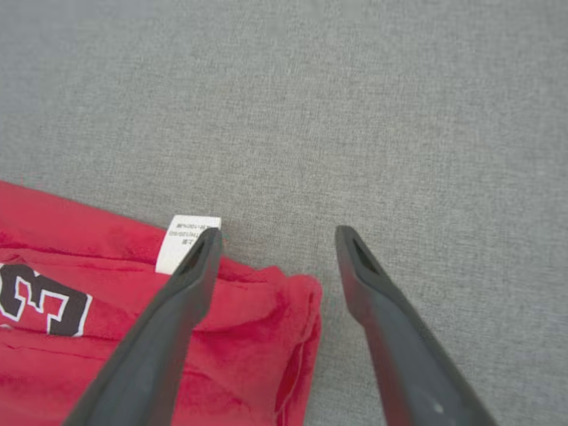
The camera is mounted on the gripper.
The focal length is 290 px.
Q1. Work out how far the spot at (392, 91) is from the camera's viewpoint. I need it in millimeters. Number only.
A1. 182

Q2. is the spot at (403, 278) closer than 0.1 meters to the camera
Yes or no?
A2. no

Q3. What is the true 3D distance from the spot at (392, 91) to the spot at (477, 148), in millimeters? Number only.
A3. 58

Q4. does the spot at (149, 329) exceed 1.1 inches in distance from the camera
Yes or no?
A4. yes

